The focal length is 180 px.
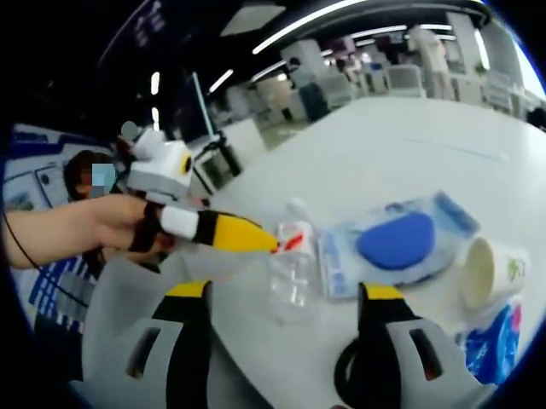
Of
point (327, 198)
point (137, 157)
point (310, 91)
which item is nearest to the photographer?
point (137, 157)

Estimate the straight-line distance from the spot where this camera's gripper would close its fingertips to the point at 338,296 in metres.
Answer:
0.081

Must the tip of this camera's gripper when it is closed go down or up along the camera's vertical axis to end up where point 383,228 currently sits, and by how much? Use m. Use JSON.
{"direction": "up", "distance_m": 0.023}

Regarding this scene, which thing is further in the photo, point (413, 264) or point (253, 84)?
point (253, 84)

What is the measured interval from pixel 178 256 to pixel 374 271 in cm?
39.5

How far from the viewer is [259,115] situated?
4672 mm

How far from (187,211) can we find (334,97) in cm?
293.2

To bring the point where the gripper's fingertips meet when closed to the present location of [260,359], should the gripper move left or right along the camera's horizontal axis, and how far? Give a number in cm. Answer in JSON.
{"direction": "left", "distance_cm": 3.6}

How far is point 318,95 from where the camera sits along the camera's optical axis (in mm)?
2813

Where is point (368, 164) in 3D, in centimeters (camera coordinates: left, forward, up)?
(-18.7, 35.4, 8.6)

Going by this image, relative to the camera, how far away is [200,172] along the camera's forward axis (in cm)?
158.9

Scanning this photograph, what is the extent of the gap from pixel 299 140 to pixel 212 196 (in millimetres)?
365

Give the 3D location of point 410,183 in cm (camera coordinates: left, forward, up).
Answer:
(-22.8, 26.2, 3.7)

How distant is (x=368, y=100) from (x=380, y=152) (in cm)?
70.1

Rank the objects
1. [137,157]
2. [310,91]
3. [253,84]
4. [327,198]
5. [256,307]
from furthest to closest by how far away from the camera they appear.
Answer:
[253,84]
[310,91]
[327,198]
[256,307]
[137,157]

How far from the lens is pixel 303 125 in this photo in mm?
3642

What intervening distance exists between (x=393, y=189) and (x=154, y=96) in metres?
4.852

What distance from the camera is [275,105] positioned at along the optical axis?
4.464 metres

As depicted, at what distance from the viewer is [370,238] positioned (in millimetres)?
213

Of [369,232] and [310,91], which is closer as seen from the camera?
[369,232]

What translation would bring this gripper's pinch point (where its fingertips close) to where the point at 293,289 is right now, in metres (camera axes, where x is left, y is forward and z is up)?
(0.001, 0.035, -0.027)

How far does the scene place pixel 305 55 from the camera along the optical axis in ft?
11.387

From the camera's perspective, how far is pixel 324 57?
11.344 feet

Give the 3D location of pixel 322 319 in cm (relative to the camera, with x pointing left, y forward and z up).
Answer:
(-4.5, 16.6, -12.7)

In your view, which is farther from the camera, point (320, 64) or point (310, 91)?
point (320, 64)

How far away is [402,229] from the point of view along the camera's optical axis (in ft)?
0.645

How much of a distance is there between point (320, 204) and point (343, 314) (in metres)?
0.199
